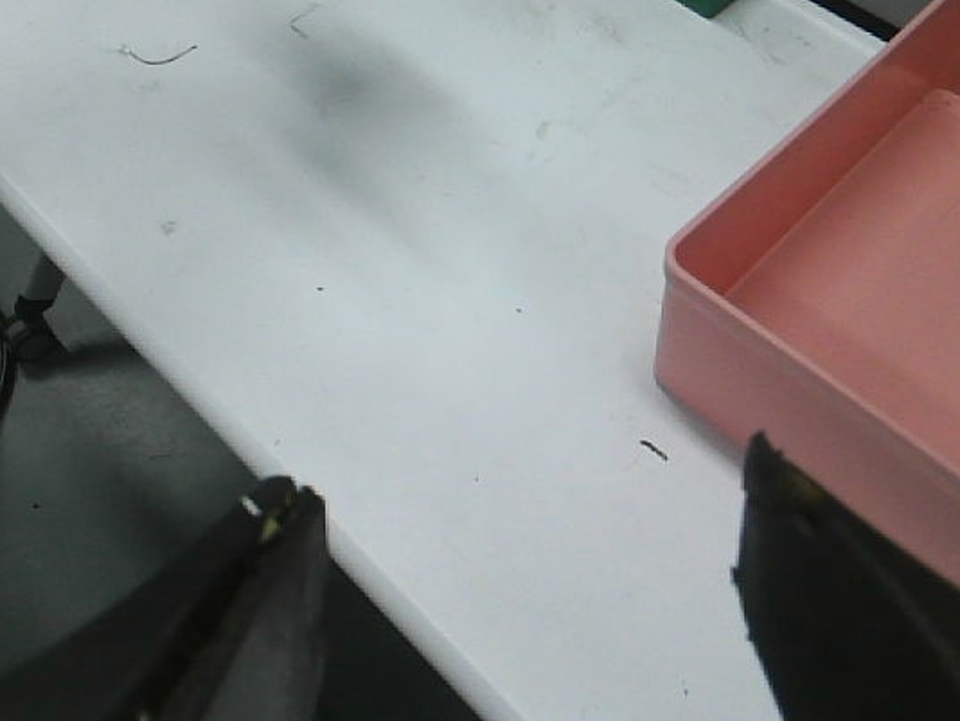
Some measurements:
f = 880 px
- the pink bin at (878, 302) forward separation from the gripper tips along the gripper's pointing direction: 34.8 centimetres
- side shift to align with the pink bin: Right: 19.1 centimetres
